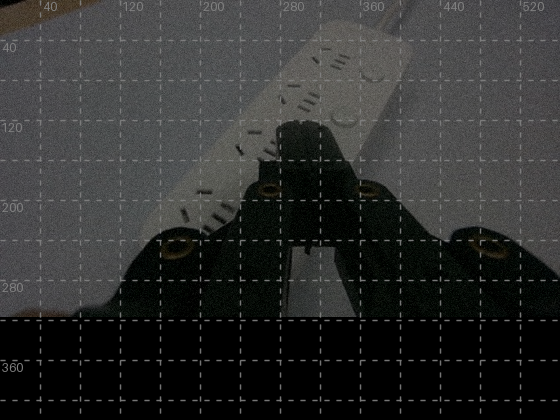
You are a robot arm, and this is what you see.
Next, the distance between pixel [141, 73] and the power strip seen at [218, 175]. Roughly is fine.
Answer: 6 inches
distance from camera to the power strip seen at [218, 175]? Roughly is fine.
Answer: 6 inches
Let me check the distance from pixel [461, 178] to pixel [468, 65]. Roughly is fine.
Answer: 5 inches
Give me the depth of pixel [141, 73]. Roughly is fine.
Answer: 9 inches
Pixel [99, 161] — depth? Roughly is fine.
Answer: 7 inches
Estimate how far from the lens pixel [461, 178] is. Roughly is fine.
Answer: 7 inches
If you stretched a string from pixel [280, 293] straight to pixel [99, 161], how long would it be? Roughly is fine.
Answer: 7 inches
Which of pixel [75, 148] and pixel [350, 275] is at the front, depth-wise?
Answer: pixel [350, 275]
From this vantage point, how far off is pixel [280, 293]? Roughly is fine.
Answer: 2 inches
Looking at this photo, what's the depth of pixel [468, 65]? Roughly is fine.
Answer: 9 inches
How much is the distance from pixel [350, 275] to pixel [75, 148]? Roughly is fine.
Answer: 8 inches
